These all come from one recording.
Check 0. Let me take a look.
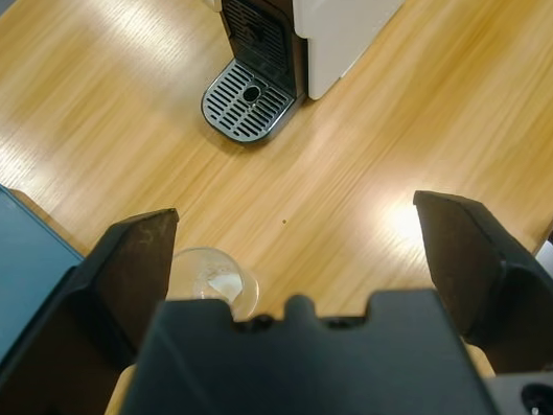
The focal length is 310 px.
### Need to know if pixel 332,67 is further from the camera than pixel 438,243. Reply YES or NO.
YES

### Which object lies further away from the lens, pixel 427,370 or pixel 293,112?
pixel 293,112

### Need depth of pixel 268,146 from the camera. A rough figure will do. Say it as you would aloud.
three hundred fifty millimetres

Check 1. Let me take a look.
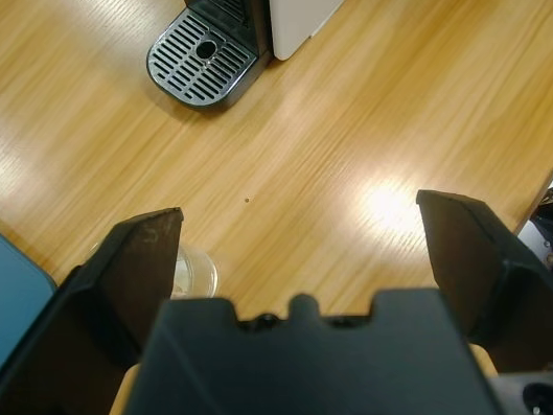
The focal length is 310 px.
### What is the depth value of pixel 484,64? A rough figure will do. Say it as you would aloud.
three hundred thirteen millimetres

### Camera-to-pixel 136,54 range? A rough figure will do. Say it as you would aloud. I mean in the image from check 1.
three hundred twenty-five millimetres

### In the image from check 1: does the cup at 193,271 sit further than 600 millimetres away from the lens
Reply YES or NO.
NO

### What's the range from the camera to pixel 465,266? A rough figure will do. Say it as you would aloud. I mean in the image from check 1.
eighty-five millimetres

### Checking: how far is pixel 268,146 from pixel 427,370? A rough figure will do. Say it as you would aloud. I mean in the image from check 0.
three hundred twenty-two millimetres

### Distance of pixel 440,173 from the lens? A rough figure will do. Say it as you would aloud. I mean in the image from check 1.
two hundred ninety-one millimetres

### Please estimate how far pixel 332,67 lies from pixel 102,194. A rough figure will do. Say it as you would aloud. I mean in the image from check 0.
two hundred eighty-two millimetres

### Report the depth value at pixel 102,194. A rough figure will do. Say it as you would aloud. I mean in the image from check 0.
three hundred fifty-five millimetres

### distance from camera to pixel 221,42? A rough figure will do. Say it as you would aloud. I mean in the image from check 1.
two hundred ninety-seven millimetres

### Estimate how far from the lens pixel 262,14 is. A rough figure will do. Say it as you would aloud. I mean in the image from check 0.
two hundred fifty-three millimetres

